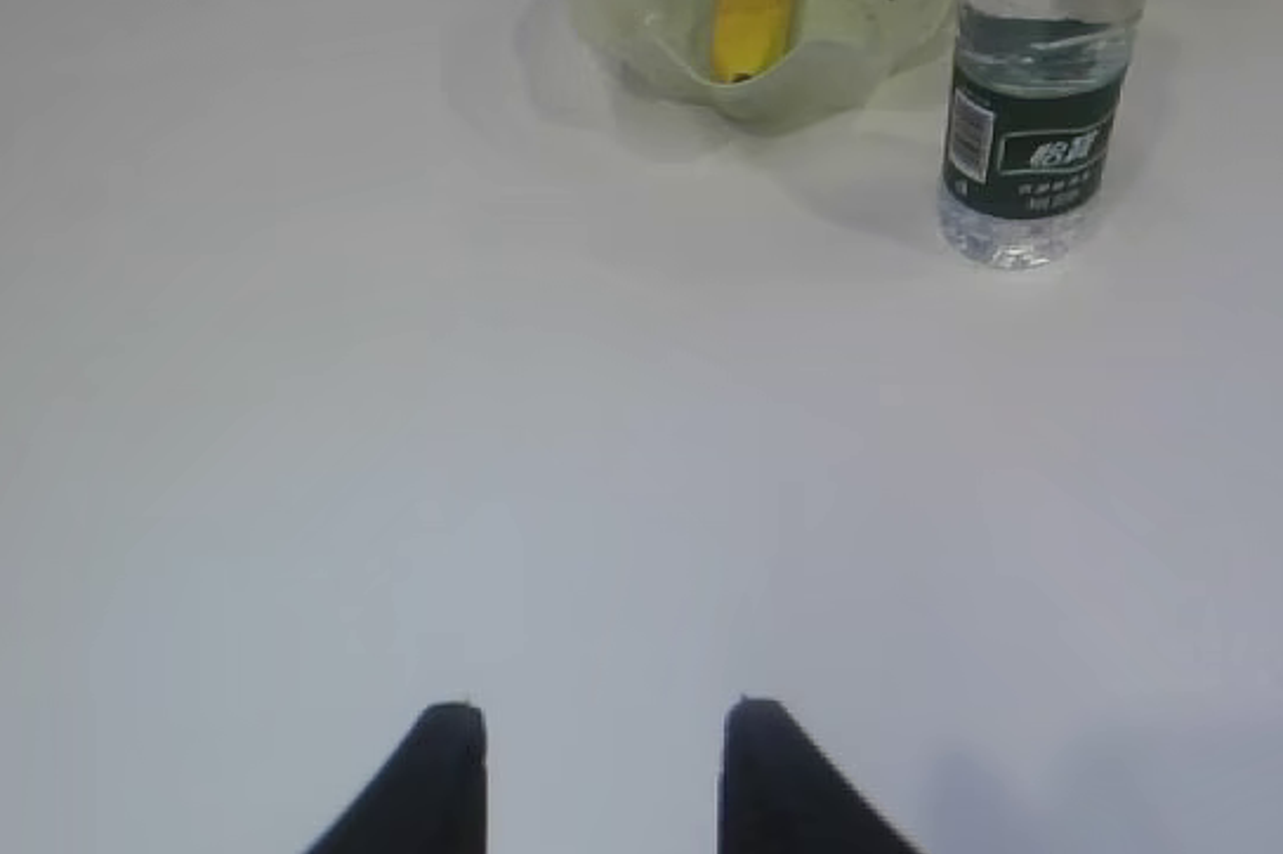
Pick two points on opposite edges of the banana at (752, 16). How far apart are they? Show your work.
Actual size ≈ 3.6 cm
Edges: (716, 14), (791, 20)
Size in pixels = √((791 - 716)² + (20 - 14)²) = 75 px
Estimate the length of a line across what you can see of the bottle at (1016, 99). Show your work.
Actual size ≈ 5.6 cm
Edges: (954, 88), (1112, 117)
Size in pixels = √((1112 - 954)² + (117 - 88)²) = 161 px
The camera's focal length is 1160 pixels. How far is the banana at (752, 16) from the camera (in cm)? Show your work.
Depth = focal length · actual size / size in pixels = 1160 · 3.6 / 75 = 55.7 cm
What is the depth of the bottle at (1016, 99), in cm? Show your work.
Depth = focal length · actual size / size in pixels = 1160 · 5.6 / 161 = 40.3 cm
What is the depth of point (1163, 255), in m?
0.459
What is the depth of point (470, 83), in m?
0.605
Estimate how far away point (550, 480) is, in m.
0.439
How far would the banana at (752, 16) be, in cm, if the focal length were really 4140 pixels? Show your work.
Depth = focal length · actual size / size in pixels = 4140 · 3.6 / 75 = 198.7 cm
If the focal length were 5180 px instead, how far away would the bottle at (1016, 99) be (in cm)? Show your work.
Depth = focal length · actual size / size in pixels = 5180 · 5.6 / 161 = 180.2 cm
